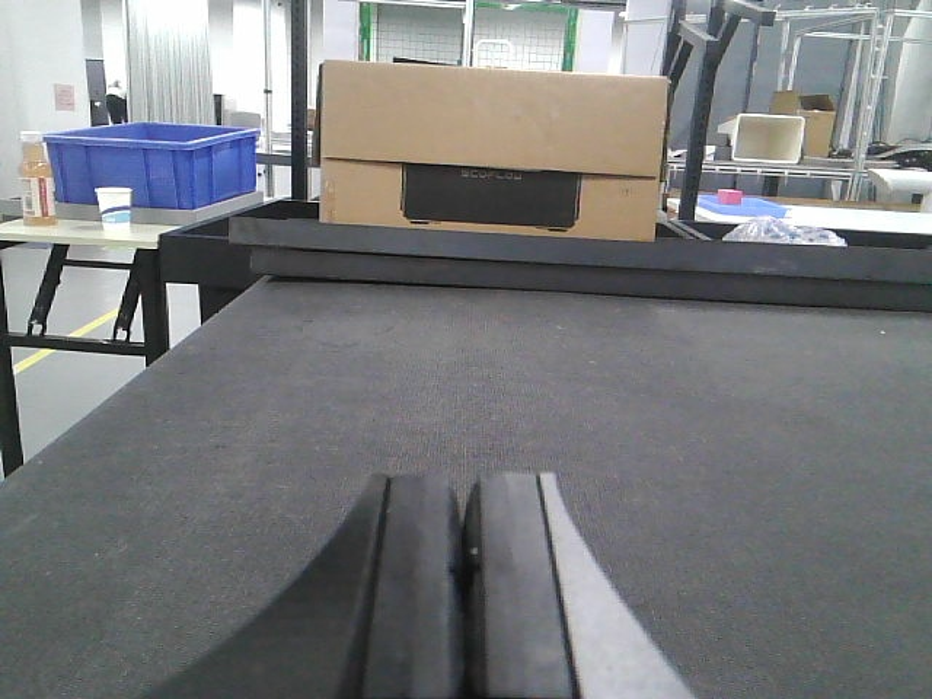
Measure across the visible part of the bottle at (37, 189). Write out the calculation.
Actual span: about 18.0 cm
Edges: (33, 132), (40, 225)
Span in the image = sqrt((40 - 33)^2 + (225 - 132)^2) = 93 px
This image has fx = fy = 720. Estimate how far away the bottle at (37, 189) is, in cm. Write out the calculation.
Depth = focal length * actual span / span in the image = 720 * 18.0 / 93 = 139.4 cm
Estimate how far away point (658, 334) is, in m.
0.819
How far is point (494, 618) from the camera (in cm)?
8.2
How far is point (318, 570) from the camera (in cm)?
8.9
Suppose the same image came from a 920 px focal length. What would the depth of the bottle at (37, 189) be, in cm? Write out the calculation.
Depth = focal length * actual span / span in the image = 920 * 18.0 / 93 = 178.1 cm
